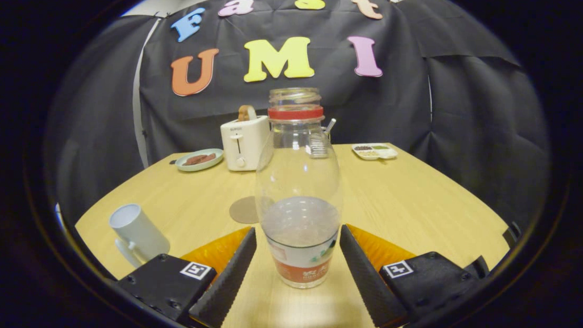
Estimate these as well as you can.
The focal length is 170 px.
Operator: How far from the point at (250, 63) is the bottle at pixel (298, 199) in centimeters? Return JSON.
Robot: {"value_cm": 89.4}
Operator: Relative to the bottle at pixel (298, 199), how far back does the point at (323, 99) sit in centimeters? Return JSON.
Robot: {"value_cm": 64.8}
Operator: distance from camera to the point at (303, 83) in centimeters? Return JSON.
Robot: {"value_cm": 74.0}
Operator: From this vantage point, how far off is the table at pixel (418, 205) in centimeters? Return JSON.
Robot: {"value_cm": 28.7}
Operator: How far is the point at (218, 234) from where the picture was taken in centimeters? Return JSON.
Robot: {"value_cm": 27.4}
